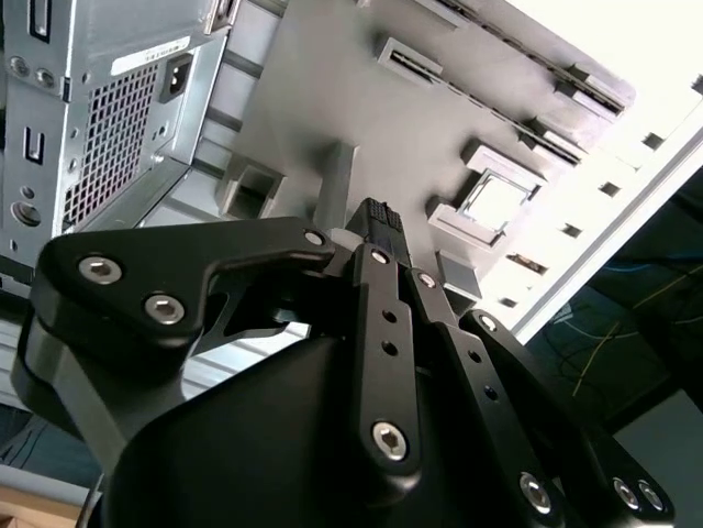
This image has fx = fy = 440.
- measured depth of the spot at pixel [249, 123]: 0.294 m.
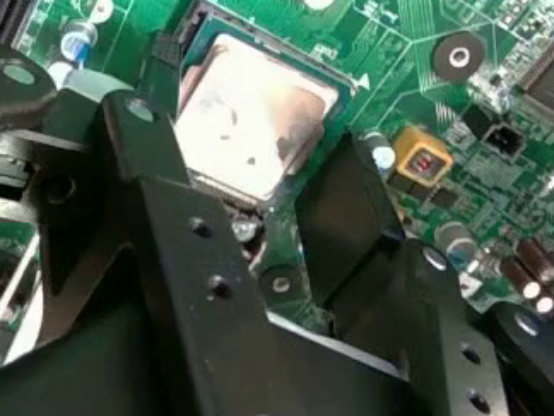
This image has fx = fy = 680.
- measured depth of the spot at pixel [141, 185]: 0.091 m.
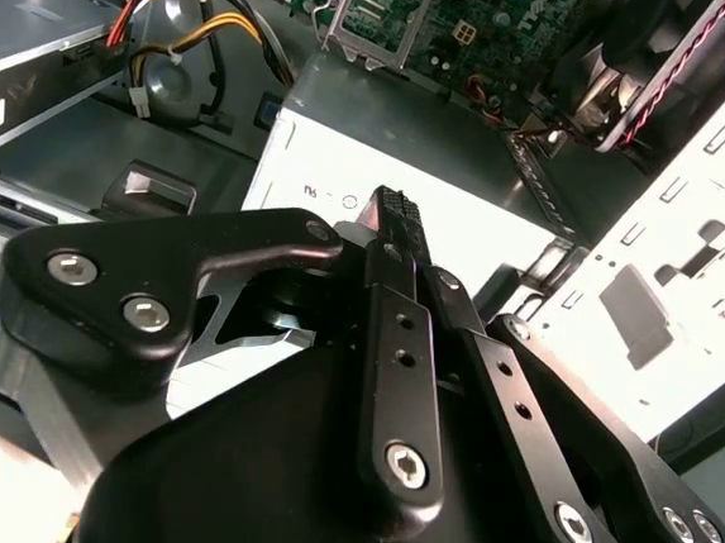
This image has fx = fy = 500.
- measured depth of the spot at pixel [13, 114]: 0.220 m.
